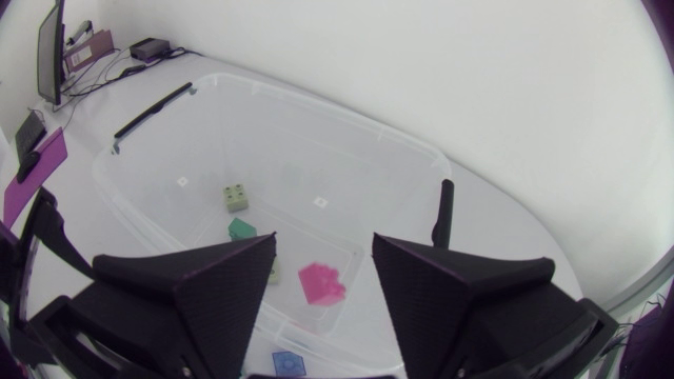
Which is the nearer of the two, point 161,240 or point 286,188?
point 161,240

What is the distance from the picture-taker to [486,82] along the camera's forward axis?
0.352 meters

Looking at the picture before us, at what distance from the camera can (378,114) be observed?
0.532m

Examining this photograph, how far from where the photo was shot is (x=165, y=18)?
669 mm

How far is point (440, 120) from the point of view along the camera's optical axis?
459mm

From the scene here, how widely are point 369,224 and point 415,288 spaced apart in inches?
8.77

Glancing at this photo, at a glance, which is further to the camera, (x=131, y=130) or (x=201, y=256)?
(x=131, y=130)

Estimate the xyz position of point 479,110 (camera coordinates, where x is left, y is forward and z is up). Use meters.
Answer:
(-0.302, 0.393, 0.134)

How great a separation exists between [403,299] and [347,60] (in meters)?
0.506

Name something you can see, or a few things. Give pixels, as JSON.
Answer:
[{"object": "pink brick", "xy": [320, 284]}]

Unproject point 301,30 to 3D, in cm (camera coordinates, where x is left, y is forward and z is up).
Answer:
(6.0, 48.3, 34.5)

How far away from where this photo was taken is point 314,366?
209mm

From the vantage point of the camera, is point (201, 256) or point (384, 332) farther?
point (384, 332)

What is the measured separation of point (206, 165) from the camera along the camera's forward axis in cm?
28.8

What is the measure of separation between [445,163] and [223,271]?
0.191 m

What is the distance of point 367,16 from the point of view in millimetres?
393

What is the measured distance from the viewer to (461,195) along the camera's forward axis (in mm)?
419
